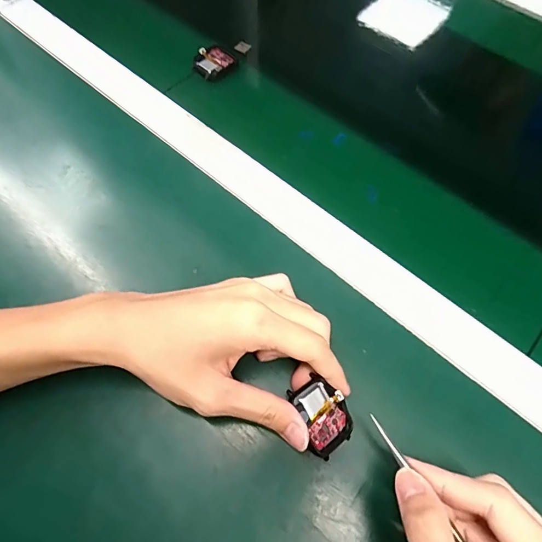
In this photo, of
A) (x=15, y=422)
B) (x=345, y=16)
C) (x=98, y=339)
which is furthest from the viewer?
(x=345, y=16)

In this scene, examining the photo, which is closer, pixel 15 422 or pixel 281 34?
pixel 15 422

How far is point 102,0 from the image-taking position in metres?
0.620

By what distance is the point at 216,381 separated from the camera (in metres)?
0.232

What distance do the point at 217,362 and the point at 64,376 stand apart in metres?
0.125

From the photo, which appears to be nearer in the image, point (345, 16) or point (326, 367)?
point (326, 367)

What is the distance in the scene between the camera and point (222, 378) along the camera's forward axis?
23.4 cm

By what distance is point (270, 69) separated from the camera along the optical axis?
99.7 cm

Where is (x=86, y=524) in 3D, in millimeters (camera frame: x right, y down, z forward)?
(-121, 166, 256)

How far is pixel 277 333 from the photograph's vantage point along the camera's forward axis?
229 mm

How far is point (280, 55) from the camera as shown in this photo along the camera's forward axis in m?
0.978

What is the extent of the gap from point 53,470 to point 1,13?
50.5 centimetres

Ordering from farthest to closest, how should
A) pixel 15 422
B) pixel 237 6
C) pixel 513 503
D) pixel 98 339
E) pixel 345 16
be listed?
pixel 345 16 > pixel 237 6 > pixel 15 422 > pixel 98 339 > pixel 513 503

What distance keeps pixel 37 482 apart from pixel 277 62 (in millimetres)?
1004

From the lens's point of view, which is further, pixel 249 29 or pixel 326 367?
pixel 249 29

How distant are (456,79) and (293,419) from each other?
34.91 inches

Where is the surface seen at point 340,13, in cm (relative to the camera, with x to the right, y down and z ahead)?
(16.2, -60.1, 91.0)

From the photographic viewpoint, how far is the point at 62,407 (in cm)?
27.6

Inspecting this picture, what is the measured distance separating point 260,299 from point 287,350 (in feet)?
0.113

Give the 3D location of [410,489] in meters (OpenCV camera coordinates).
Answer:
(0.076, 0.118, 0.210)

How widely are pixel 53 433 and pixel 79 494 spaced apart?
0.144ft

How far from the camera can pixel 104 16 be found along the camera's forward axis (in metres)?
0.636

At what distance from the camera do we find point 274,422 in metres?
0.238
